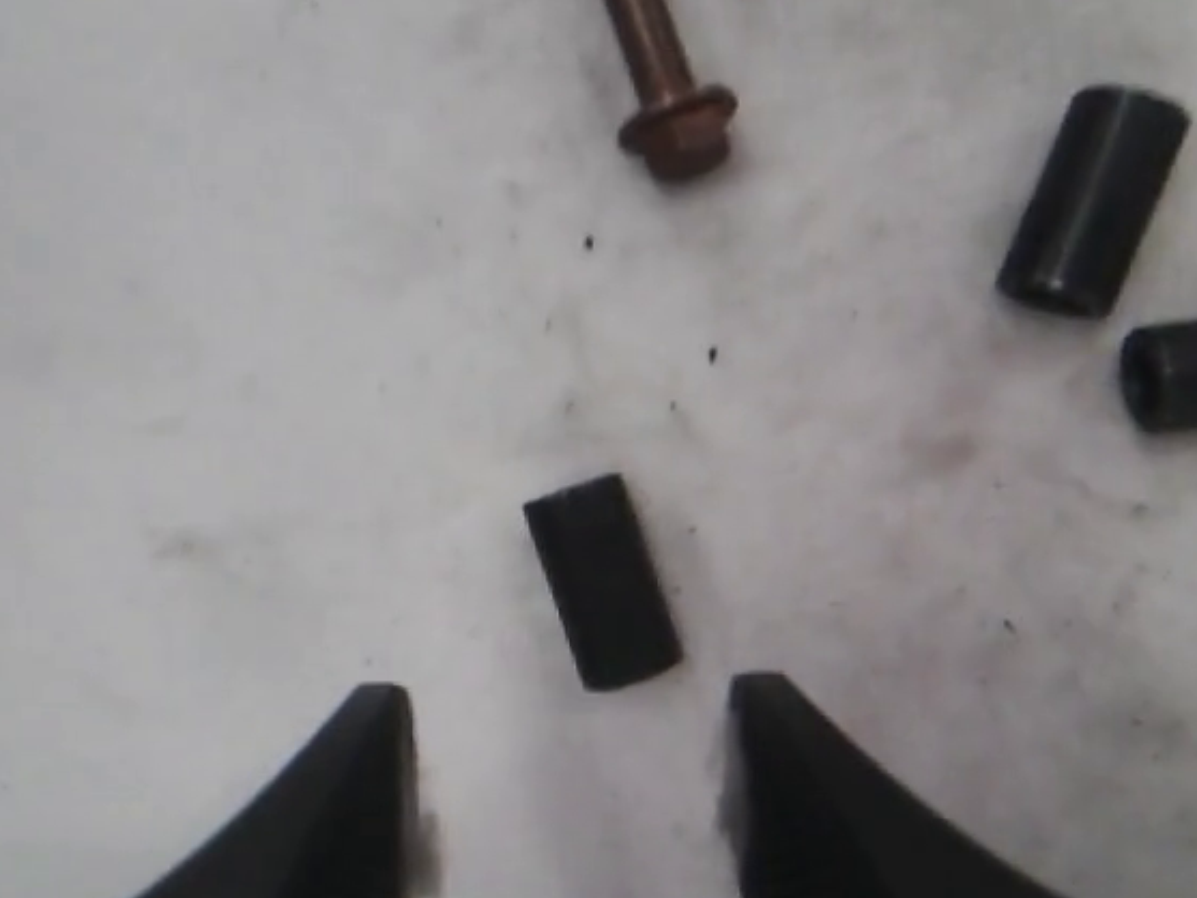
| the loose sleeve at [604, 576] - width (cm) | 1.7 |
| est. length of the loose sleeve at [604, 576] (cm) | 3.3 |
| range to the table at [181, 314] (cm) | 19.5 |
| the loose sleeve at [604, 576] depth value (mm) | 171 |
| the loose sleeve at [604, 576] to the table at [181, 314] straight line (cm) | 9.2 |
